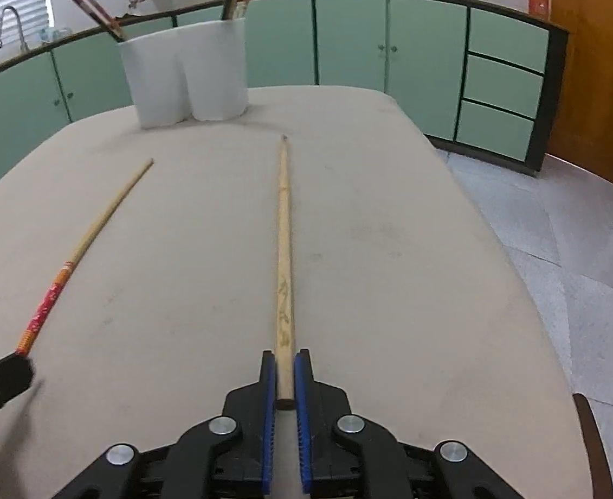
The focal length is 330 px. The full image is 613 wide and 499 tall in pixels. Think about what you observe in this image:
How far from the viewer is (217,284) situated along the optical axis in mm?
161

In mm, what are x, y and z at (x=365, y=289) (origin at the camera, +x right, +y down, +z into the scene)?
(28, 19, 156)

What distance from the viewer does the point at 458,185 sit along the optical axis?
23.5 cm

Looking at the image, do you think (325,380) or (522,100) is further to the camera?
(522,100)

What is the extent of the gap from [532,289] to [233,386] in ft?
3.267

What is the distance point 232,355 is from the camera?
0.129 metres

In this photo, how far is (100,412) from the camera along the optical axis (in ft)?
0.344

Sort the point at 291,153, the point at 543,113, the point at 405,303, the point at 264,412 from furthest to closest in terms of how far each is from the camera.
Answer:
the point at 543,113, the point at 291,153, the point at 405,303, the point at 264,412

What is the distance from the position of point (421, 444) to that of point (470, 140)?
64.73 inches

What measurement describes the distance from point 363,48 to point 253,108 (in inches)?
51.32

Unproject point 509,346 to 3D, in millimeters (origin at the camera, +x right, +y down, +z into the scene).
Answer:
(94, 42, 127)

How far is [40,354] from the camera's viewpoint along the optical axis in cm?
12.3

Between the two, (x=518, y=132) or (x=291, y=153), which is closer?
(x=291, y=153)

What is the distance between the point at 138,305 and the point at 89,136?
0.383 meters

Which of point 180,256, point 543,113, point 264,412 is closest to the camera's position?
point 264,412

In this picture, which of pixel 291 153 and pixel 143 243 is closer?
pixel 143 243

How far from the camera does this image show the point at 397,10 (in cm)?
117.8

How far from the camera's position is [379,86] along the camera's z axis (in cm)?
146.5

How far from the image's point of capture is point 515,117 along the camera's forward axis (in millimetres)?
1239

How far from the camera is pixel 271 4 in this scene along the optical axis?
4.510ft

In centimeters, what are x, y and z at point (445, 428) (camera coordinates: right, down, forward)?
(5.3, 6.4, 10.2)

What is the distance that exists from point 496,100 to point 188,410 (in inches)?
64.54

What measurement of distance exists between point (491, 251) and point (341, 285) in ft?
0.319
